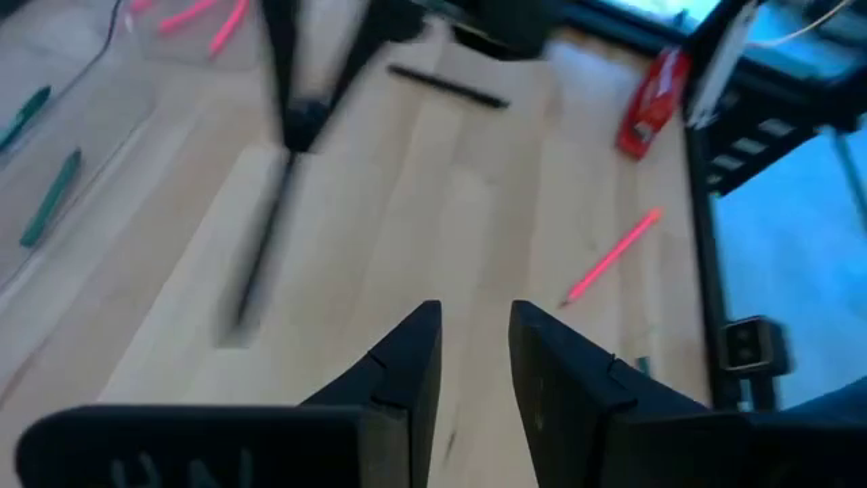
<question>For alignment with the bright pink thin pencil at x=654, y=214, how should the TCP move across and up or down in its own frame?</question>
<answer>9.0 inches right, 2.9 inches down.</answer>
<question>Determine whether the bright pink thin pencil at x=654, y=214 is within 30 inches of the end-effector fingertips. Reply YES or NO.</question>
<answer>YES.</answer>
